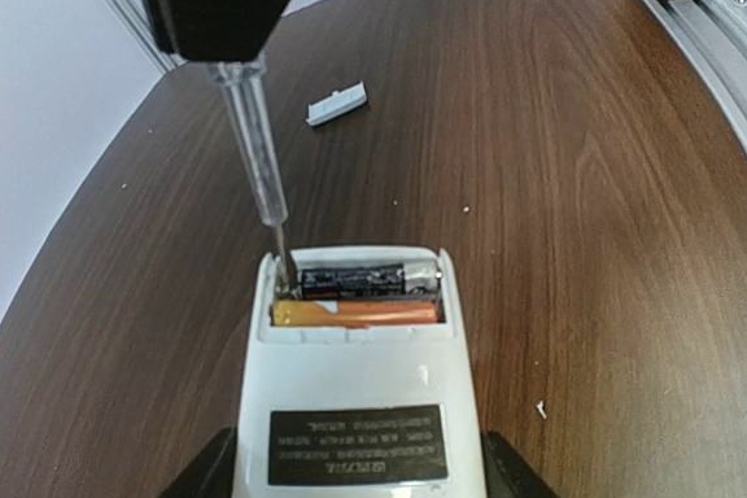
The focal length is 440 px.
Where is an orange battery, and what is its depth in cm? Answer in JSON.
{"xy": [289, 313], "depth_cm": 11.1}
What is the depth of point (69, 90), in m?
0.56
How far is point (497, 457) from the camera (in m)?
0.08
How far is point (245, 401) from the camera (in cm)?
9.1
